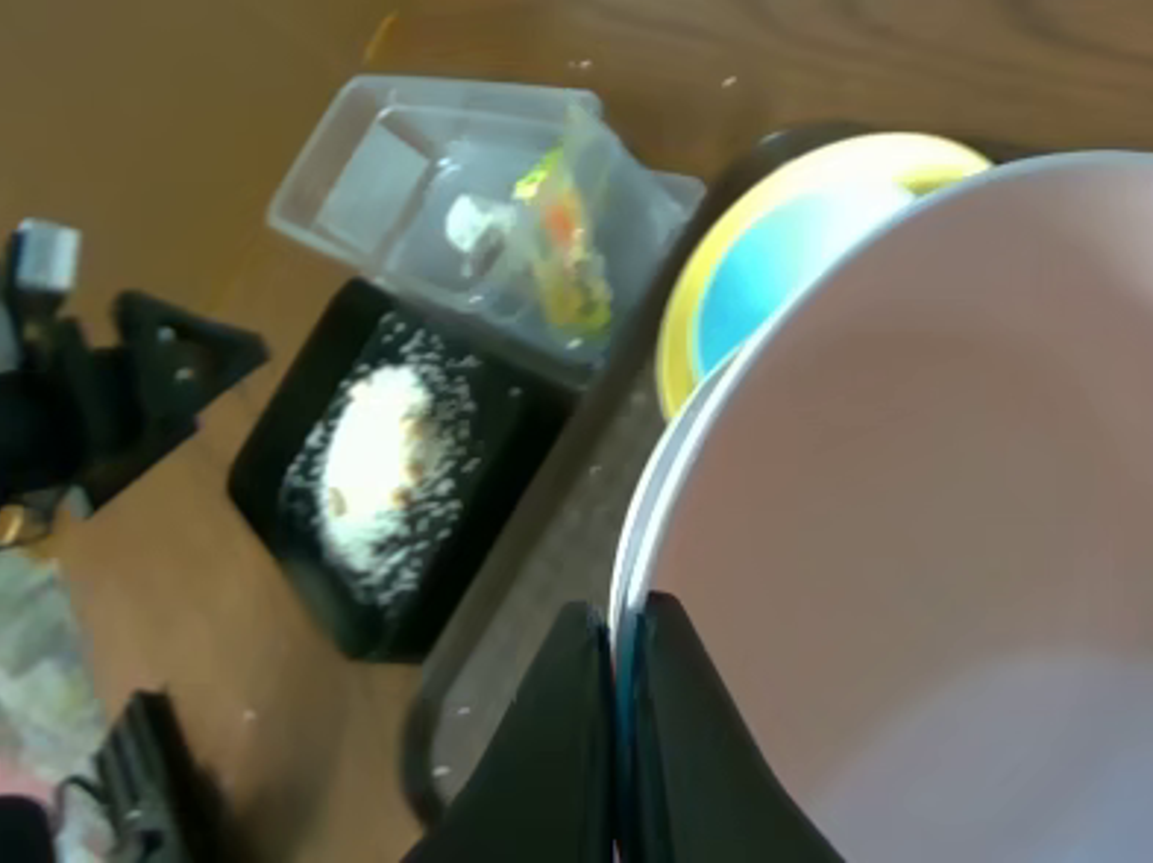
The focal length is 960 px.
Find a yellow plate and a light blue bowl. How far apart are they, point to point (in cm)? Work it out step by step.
Yellow plate: at (913, 159), depth: about 44.1 cm
Light blue bowl: at (822, 221), depth: about 45.1 cm
Gap in the image plane: about 4.9 cm
Depth gap = 45.1 - 44.1 = 1.0 cm
Straight-line distance = sqrt(gap in the image plane^2 + depth gap^2) = sqrt(4.9^2 + 1.0^2) = 5.0 cm
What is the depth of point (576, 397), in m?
0.536
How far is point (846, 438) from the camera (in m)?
0.126
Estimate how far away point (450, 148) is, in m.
0.745
